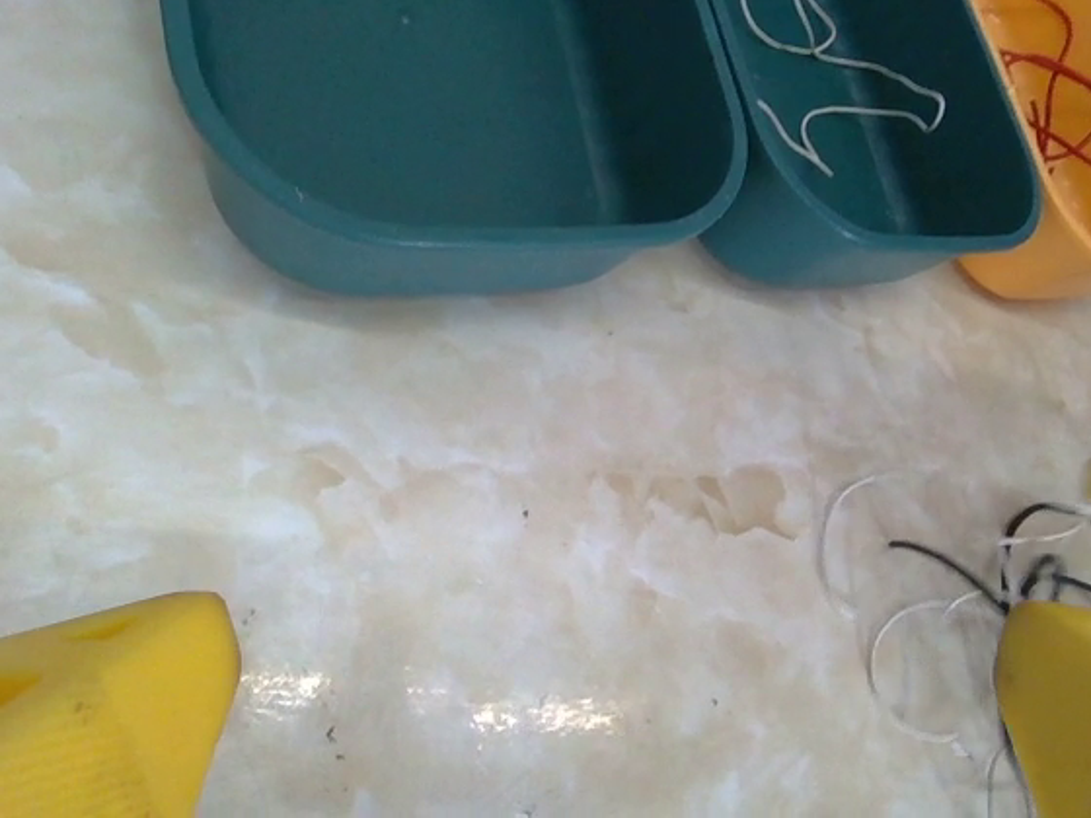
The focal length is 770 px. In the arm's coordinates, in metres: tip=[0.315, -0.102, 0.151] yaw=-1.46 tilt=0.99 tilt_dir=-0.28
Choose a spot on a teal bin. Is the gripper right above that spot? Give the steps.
Teal bin: at (452, 86)
Spot straight below the gripper: (356, 669)
Offset right in the picture ≈ 0.004 m
Offset up in the picture ≈ 0.195 m
Picture right, in the arm's axes = (cos(yaw), sin(yaw)) = (cos(-1.46), sin(-1.46)) = (0.111, -0.994)
Picture up, in the arm's axes = (-sin(yaw), cos(yaw)) = (0.994, 0.111)
Move = offset right × picture right + offset up × picture up = 0.004 × (0.111, -0.994) + 0.195 × (0.994, 0.111) = (0.194, 0.018) m
Goal = tip + move = (0.315, -0.102) + (0.194, 0.018) = (0.509, -0.084) m
Length of the move = √(0.194² + 0.018²) = 0.195 m
Lined up (within 0.02 m)? 0.195 ≥ 0.02, so no
